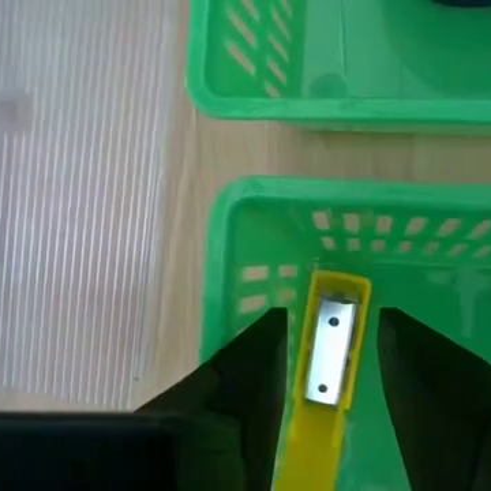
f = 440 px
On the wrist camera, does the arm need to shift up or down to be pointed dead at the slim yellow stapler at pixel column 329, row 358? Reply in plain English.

For the jaws to point directly at the slim yellow stapler at pixel column 329, row 358, the camera frame direction is down.

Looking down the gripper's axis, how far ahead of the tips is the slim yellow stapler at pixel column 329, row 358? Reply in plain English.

Depth-wise, along the approach, the slim yellow stapler at pixel column 329, row 358 lies in front of the fingers by 0.3 in.

